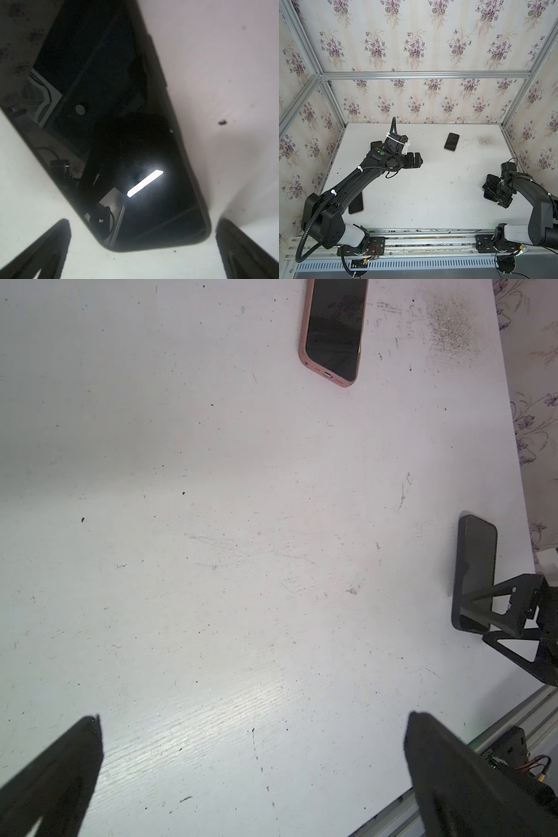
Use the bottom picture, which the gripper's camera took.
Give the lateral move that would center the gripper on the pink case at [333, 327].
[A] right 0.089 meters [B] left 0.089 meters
A
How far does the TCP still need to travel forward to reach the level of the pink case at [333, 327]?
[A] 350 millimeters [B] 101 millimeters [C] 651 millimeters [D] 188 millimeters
A
